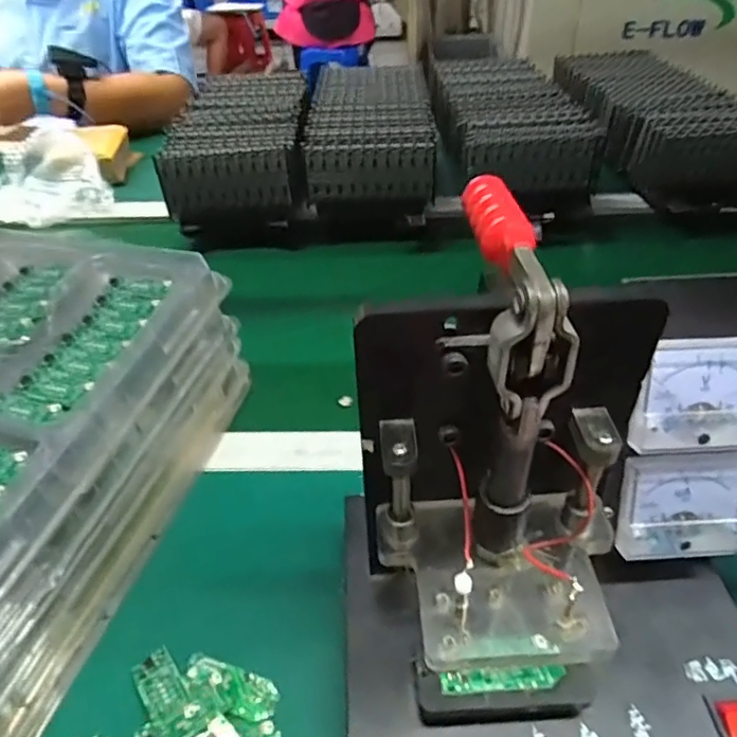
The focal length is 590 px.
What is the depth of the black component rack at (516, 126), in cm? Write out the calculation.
Endpoints: (438, 129), (604, 129)
Physical span: about 25.0 cm
Span in pixels = 604 - 438 = 166 px
Distance from the camera = focal length * physical span / span in pixels = 590 * 25.0 / 166 = 88.9 cm
